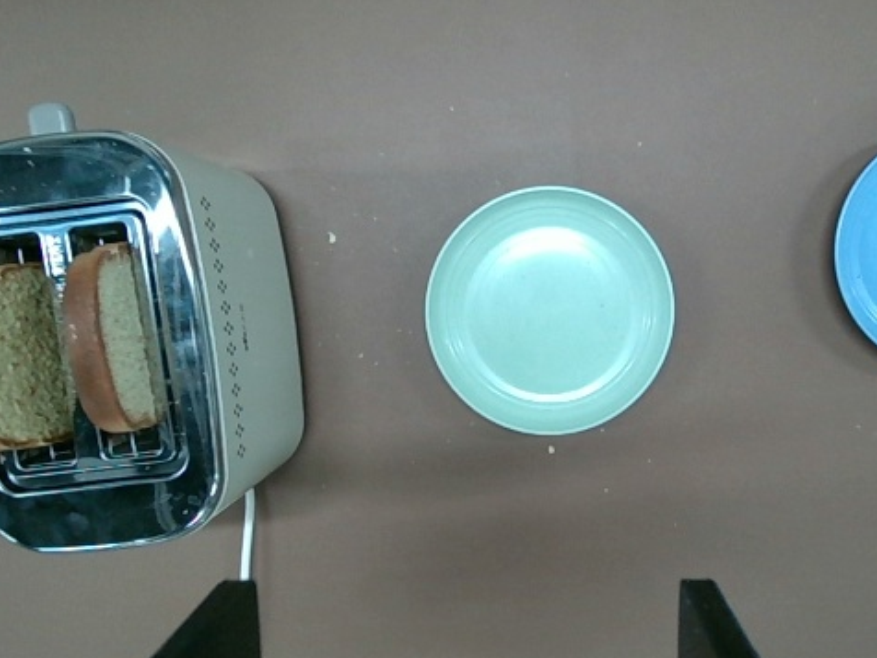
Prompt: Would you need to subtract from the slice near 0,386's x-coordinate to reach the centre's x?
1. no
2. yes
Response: 1. no

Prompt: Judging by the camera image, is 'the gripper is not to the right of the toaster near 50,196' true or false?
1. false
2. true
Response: 1. false

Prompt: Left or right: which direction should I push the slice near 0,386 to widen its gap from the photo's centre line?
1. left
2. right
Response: 1. left

